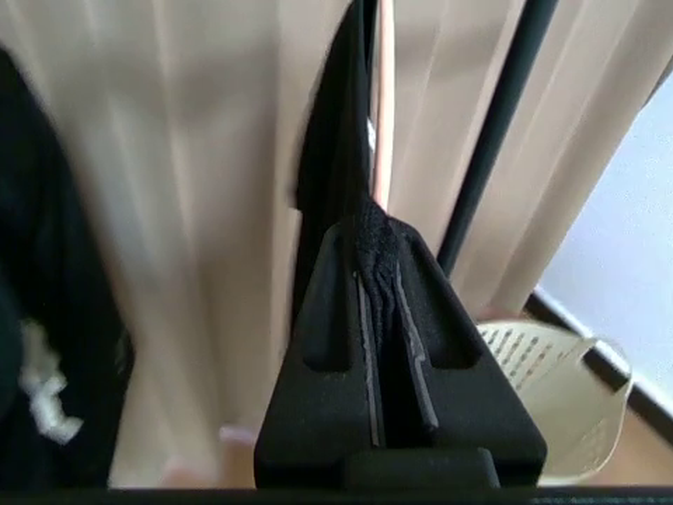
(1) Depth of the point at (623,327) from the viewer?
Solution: 1245 mm.
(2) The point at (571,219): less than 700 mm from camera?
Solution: No.
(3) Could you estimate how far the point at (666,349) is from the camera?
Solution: 1179 mm.
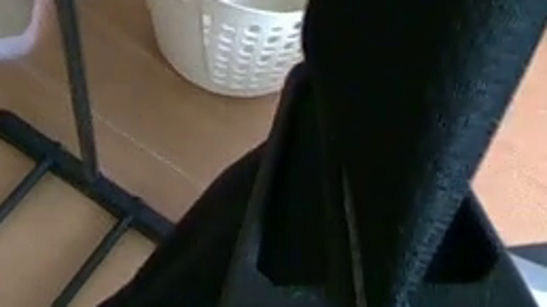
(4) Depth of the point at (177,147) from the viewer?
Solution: 1230 mm.
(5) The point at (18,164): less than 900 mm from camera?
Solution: No.
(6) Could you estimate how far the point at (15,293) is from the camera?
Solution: 1086 mm.
